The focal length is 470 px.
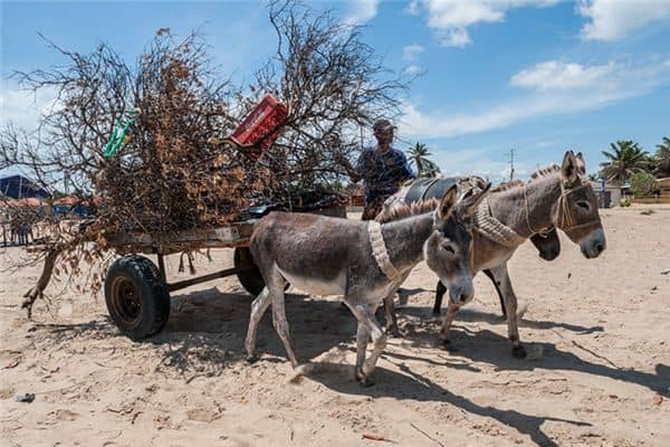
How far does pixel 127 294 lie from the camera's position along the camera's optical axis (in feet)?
17.8

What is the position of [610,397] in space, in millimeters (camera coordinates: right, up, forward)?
(2123, -1339, 3619)

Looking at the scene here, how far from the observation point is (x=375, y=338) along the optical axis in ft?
11.8

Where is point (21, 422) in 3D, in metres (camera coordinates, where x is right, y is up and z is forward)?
(-2.28, -1.45, 3.42)

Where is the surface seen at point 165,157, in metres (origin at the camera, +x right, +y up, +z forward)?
(-1.71, 0.67, 4.73)

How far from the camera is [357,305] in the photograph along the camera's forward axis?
367 centimetres

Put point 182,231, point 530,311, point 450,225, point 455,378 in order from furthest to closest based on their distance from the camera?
point 530,311 > point 182,231 > point 455,378 > point 450,225

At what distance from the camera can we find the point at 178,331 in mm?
5484

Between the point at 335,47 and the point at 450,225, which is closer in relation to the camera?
the point at 450,225

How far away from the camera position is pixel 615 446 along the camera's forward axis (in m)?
2.99

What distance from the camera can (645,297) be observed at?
253 inches

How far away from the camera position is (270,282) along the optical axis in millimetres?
4285

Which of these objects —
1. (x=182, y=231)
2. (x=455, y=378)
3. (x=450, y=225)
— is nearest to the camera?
(x=450, y=225)

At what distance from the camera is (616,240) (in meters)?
11.1

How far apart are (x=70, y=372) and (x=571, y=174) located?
15.9 feet

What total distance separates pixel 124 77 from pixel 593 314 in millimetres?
6345

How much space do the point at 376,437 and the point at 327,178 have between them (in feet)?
11.9

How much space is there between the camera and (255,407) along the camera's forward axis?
362 centimetres

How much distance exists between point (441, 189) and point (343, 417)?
264 cm

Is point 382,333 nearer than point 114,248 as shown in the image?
Yes

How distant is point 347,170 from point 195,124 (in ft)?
6.28

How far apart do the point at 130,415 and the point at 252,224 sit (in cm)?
200

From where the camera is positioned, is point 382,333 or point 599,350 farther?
point 599,350
